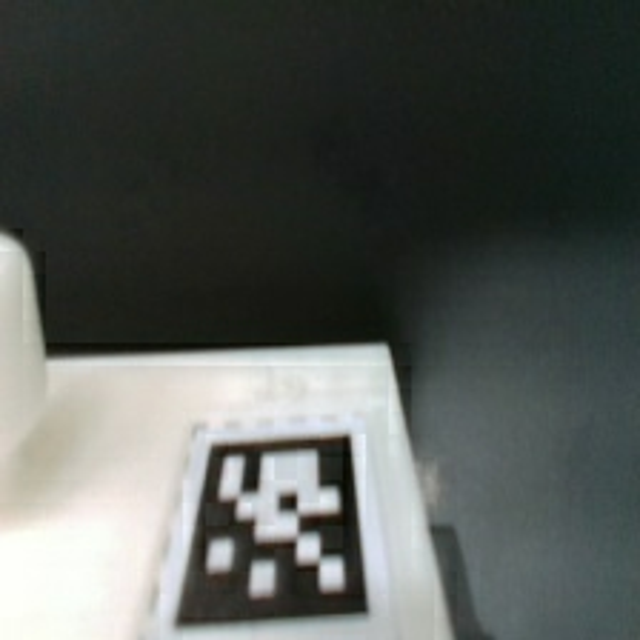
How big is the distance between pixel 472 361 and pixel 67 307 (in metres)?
0.082

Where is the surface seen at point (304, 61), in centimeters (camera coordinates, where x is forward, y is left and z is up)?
(8.2, 0.4, 2.6)

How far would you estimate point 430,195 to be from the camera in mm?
87

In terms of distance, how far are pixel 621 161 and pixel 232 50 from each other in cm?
7.5

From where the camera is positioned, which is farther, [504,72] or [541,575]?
[541,575]

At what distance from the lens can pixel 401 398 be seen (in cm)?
9.5

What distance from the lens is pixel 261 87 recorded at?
0.272 feet

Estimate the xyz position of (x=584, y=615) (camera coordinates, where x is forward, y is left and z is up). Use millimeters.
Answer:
(106, -61, -40)

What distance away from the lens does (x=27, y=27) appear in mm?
81

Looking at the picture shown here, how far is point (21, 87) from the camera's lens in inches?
3.25

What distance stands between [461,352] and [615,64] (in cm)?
4.1

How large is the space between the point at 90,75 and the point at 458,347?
7.7 cm

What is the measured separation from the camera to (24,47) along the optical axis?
0.081 meters

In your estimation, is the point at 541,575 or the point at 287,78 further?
the point at 541,575

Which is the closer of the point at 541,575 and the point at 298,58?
the point at 298,58

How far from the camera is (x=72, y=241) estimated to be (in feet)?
0.288

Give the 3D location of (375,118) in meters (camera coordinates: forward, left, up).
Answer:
(0.084, -0.010, 0.021)

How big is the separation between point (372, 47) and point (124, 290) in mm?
55

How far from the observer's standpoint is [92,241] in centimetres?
8.8

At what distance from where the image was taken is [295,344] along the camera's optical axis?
0.303 feet

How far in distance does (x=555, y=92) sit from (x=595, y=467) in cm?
4.8
